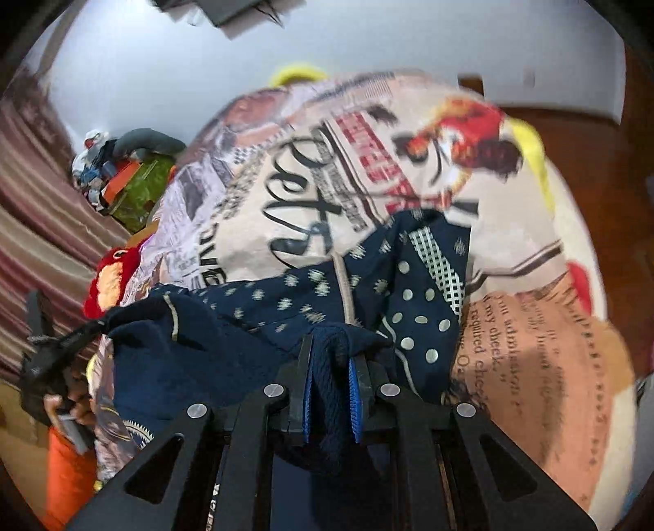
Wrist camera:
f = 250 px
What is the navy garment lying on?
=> It is lying on a rumpled fabric cover printed with writing and pictures.
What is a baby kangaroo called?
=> A joey
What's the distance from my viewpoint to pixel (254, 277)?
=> 0.26 m
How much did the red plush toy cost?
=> The photo doesn't show its price, so I can't tell.
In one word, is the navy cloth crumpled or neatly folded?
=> Crumpled
